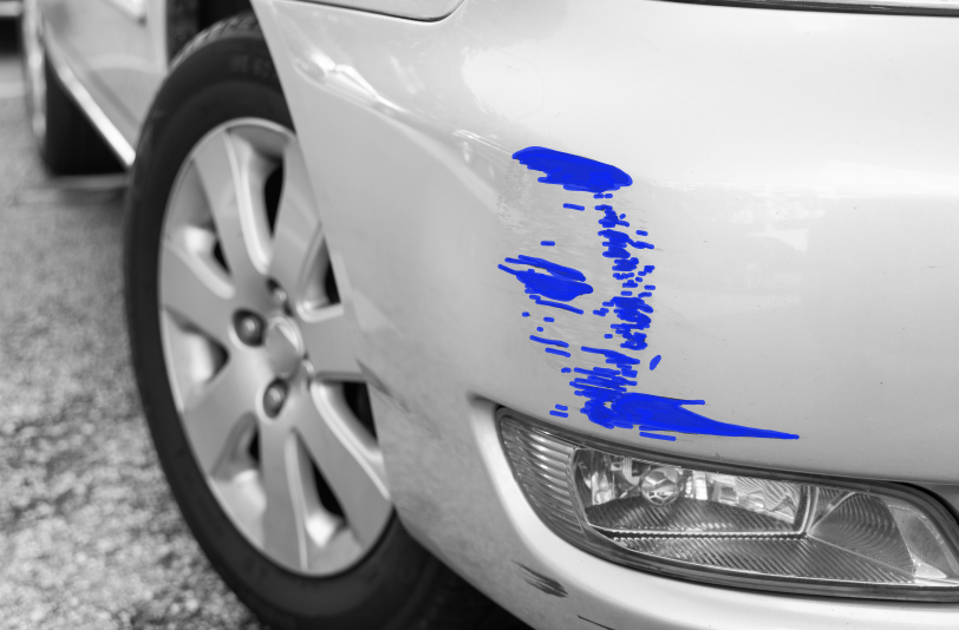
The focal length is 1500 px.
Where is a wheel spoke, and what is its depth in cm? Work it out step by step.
Position in the image: (236, 203)
Edge pixels: (222, 131), (253, 287)
Span in the image = √((253 − 222)² + (287 − 131)²) = 159 px
Physical span ≈ 15.1 cm
Depth = focal length × physical span ÷ span in the image = 1500 × 15.1 ÷ 159 = 142.5 cm
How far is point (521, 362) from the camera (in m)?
1.080
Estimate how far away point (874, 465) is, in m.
1.030
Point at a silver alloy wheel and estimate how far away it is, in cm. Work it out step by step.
Position in the image: (266, 355)
Edge pixels: (216, 129), (315, 575)
Span in the image = √((315 − 216)² + (575 − 129)²) = 457 px
Physical span ≈ 43.1 cm
Depth = focal length × physical span ÷ span in the image = 1500 × 43.1 ÷ 457 = 141.5 cm
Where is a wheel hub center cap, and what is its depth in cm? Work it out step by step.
Position in the image: (284, 346)
Edge pixels: (279, 317), (288, 376)
Span in the image = √((288 − 279)² + (376 − 317)²) = 60 px
Physical span ≈ 5.4 cm
Depth = focal length × physical span ÷ span in the image = 1500 × 5.4 ÷ 60 = 135.0 cm
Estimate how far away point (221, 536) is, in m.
1.469
